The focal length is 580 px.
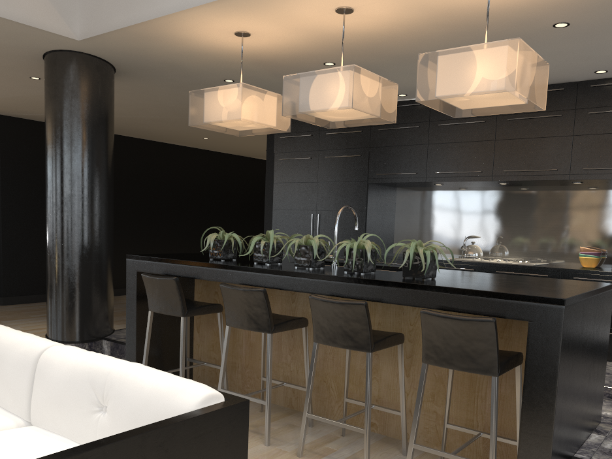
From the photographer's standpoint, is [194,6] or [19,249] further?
[19,249]

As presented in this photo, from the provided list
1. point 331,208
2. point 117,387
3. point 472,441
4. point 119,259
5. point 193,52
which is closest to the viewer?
point 117,387

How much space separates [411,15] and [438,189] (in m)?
3.23

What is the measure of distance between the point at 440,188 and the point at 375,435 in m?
3.91

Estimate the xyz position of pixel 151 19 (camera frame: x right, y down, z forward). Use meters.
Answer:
(-1.08, -1.47, 4.20)

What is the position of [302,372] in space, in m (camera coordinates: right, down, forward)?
(-0.03, 1.02, 4.06)

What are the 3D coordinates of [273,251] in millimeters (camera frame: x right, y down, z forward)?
(-216, 151, 3887)

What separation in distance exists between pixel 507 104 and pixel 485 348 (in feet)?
4.99

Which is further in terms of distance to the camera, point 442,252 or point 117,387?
point 442,252

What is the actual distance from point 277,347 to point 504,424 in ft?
5.57

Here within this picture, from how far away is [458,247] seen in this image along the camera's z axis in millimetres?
6743

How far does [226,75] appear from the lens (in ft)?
18.6

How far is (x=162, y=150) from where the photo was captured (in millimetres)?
10619

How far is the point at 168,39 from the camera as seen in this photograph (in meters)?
4.64

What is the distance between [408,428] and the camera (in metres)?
3.54

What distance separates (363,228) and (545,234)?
1951 mm

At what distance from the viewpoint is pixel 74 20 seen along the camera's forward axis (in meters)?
4.73

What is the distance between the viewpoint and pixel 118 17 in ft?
14.6

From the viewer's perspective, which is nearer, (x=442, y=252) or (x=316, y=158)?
(x=442, y=252)

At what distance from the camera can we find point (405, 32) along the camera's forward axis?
4.30 meters

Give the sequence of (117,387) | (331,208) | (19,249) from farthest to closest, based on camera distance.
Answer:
(19,249) > (331,208) > (117,387)

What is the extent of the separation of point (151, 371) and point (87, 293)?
3.43 metres

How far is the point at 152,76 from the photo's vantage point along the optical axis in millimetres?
5813
